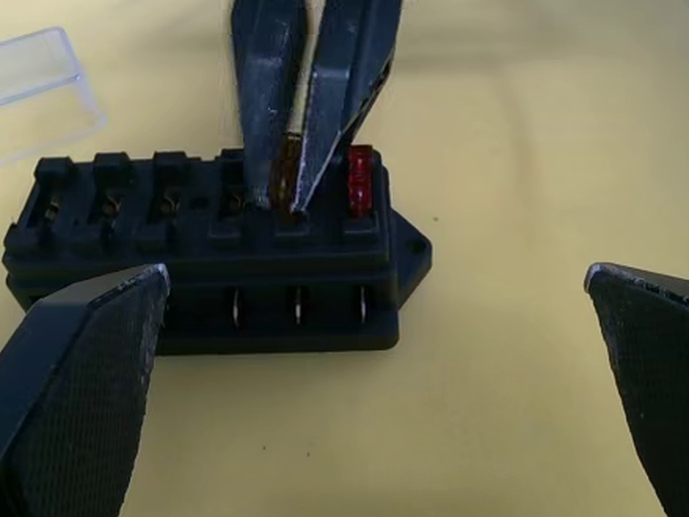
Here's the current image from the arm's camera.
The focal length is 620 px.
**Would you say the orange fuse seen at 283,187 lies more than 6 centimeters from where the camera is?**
yes

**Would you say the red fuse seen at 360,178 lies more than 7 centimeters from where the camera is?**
yes

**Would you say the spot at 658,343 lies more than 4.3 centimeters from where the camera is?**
yes

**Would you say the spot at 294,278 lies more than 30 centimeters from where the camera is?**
no

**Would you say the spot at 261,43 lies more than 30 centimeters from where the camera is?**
no

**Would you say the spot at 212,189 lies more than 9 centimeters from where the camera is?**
yes

